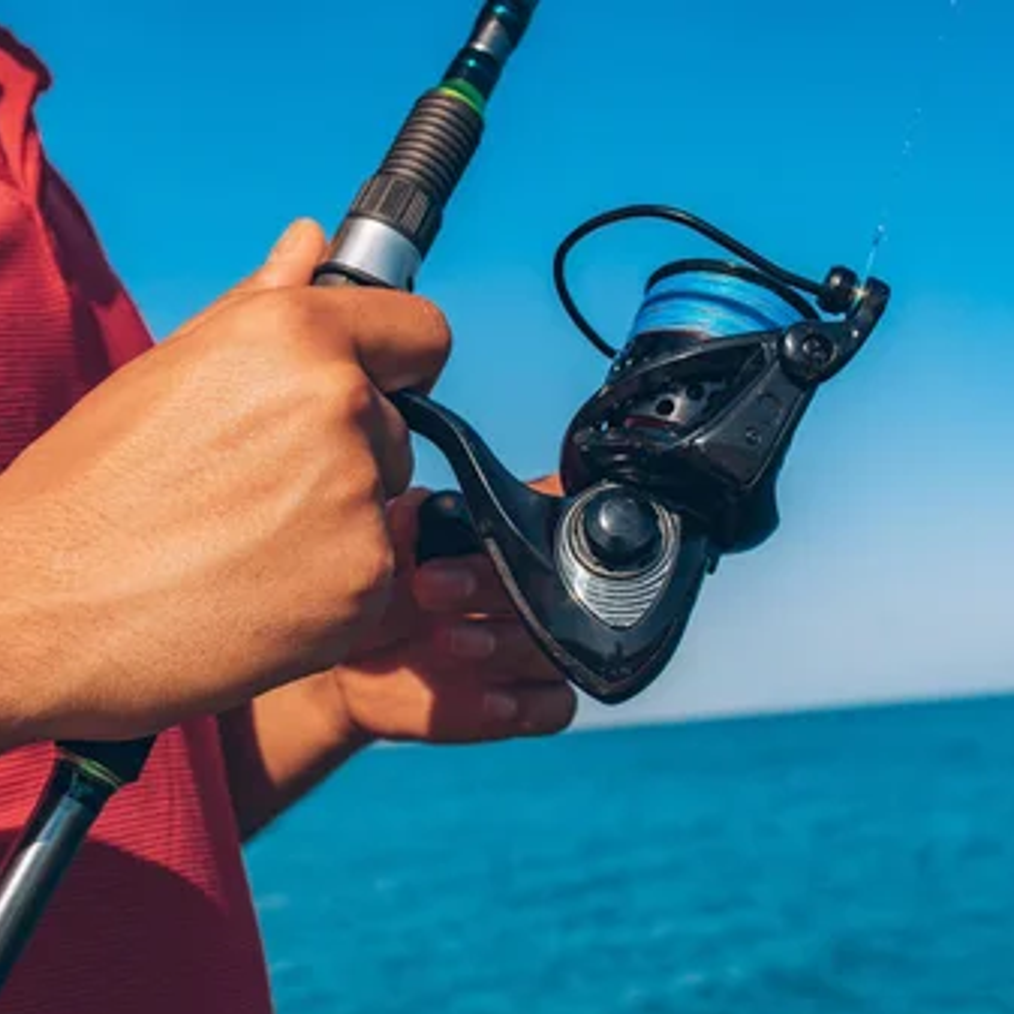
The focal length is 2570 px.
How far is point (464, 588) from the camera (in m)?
0.604
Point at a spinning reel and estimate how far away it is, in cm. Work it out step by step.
Position in the image: (651, 452)
Edges: (525, 621), (789, 272)
Apparent span = sqrt((789 - 525)^2 + (621 - 272)^2) = 438 px
Actual span ≈ 9.9 cm
Distance = focal length * actual span / apparent span = 2570 * 9.9 / 438 = 58.1 cm
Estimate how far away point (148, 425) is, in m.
0.456
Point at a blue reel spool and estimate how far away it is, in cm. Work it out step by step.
Position in the image: (708, 308)
Edges: (630, 329), (804, 299)
Apparent span = sqrt((804 - 630)^2 + (329 - 299)^2) = 177 px
Actual span ≈ 4.2 cm
Distance = focal length * actual span / apparent span = 2570 * 4.2 / 177 = 61.0 cm
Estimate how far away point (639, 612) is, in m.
0.554
